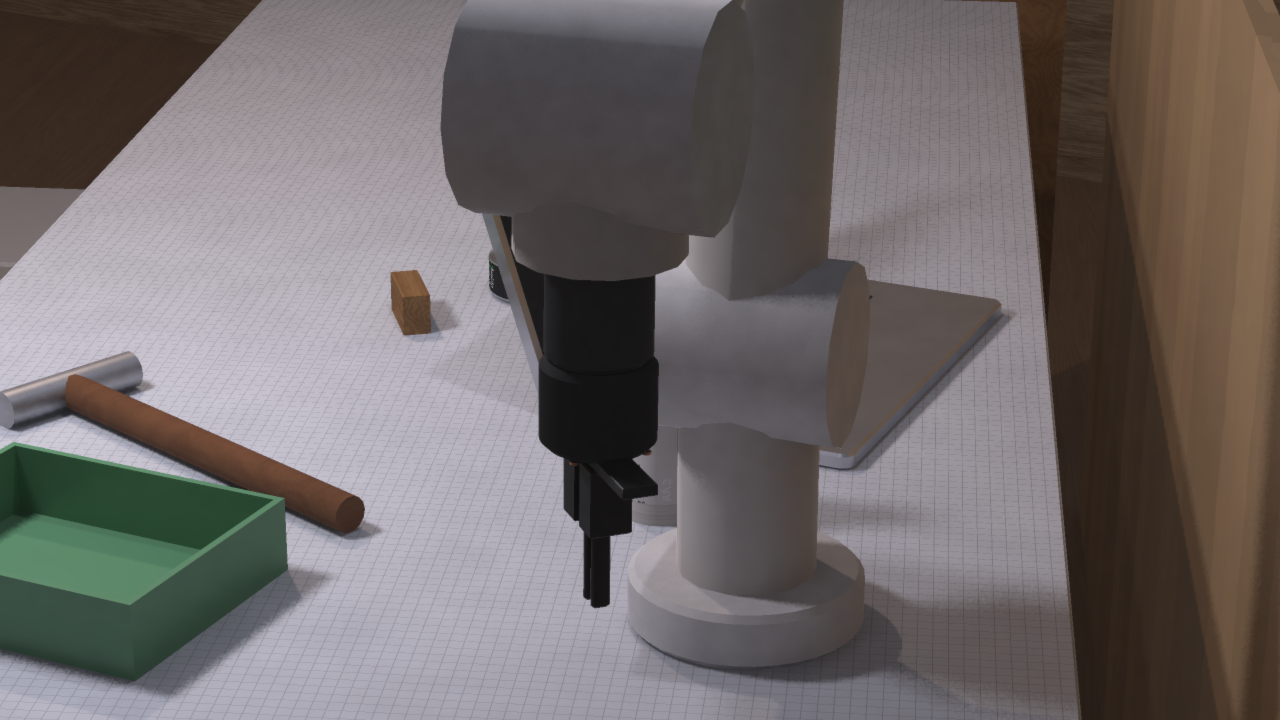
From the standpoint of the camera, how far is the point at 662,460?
1.80m

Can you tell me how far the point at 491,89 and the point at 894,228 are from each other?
115.5 centimetres

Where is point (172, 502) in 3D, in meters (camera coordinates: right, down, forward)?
(-0.295, 0.090, 1.770)

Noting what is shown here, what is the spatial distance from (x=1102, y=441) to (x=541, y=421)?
69.10 inches

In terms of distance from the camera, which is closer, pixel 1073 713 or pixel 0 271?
pixel 1073 713

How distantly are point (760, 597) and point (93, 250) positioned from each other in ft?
2.91

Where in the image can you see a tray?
[121, 556]

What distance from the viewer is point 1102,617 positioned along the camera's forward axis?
290.8cm

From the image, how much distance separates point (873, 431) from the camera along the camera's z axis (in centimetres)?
193.4

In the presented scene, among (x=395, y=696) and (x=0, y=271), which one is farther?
(x=0, y=271)

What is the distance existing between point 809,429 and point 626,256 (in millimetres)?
333

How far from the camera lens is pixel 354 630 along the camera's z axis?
5.498ft

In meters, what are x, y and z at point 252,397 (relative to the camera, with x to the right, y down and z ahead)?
(-0.279, 0.027, 2.019)

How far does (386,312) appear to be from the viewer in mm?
2183

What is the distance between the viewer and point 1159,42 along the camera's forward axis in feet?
8.19

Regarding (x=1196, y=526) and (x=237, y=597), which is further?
(x=1196, y=526)

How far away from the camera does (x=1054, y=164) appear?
3.39 meters

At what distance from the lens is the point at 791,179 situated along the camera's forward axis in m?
1.57
